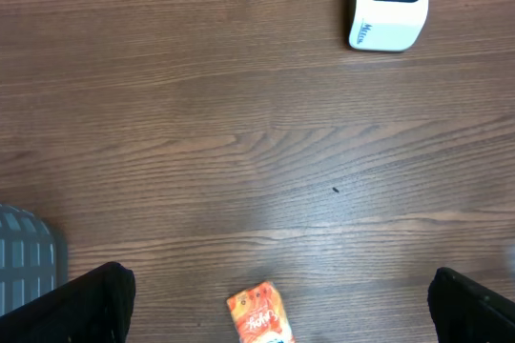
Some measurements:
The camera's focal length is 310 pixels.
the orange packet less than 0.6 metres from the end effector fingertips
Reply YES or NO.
YES
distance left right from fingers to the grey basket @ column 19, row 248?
0.220 metres left
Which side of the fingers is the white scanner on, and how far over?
0.135 metres right
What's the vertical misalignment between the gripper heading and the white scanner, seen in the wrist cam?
0.074 metres up
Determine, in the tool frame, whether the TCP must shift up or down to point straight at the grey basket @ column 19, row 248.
down
